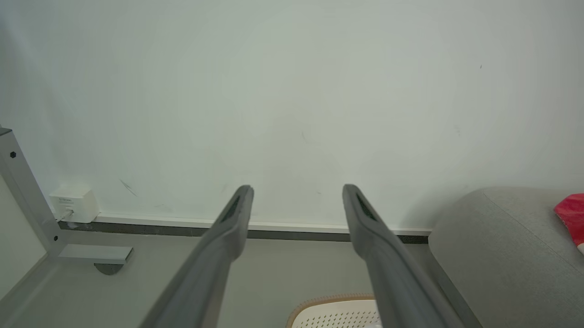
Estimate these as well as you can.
distance from camera to the point at (x=409, y=18) = 46.1 cm
sensor-to-point at (x=86, y=289) distance = 52.5 cm
the point at (x=91, y=250)/the point at (x=495, y=289) farther from lens = the point at (x=91, y=250)
the point at (x=389, y=167) vs the point at (x=357, y=311) nearer = the point at (x=357, y=311)
